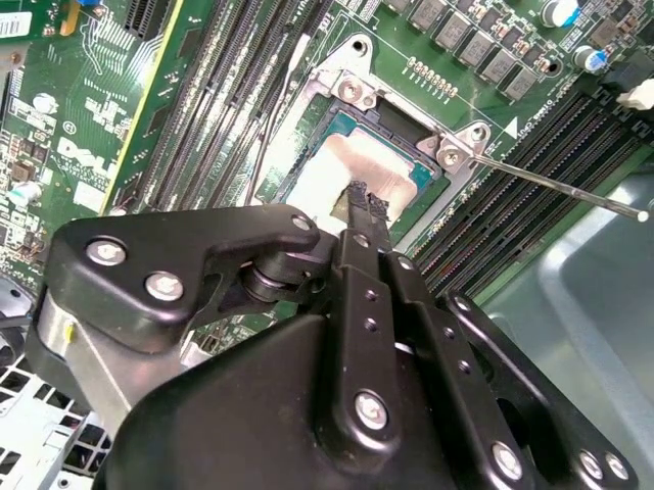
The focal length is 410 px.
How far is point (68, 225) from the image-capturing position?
0.233 feet

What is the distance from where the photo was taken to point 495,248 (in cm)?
18.1

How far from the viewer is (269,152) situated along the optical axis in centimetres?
16.3

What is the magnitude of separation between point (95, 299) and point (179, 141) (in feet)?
0.360

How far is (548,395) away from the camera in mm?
95

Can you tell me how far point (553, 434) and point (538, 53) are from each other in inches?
4.81

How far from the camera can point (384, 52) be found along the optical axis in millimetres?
142

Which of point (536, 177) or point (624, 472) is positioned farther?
point (536, 177)

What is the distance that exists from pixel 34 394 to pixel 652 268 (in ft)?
1.023

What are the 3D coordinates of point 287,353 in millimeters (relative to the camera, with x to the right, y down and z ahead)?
(-7, 20, 74)

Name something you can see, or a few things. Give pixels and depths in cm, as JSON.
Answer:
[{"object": "socket", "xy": [347, 83], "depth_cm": 14.4}, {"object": "thin lever", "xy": [562, 189], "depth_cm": 11.3}, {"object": "cpu", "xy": [330, 169], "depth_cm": 15.9}]

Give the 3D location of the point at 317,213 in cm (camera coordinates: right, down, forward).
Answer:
(-0.3, -1.2, 16.9)

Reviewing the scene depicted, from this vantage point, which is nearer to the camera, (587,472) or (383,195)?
(587,472)

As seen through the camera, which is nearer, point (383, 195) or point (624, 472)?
point (624, 472)

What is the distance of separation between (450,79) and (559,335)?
4.25 inches

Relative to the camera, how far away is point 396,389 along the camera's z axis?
69 mm

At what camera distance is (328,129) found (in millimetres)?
153

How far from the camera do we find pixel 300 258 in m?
0.108
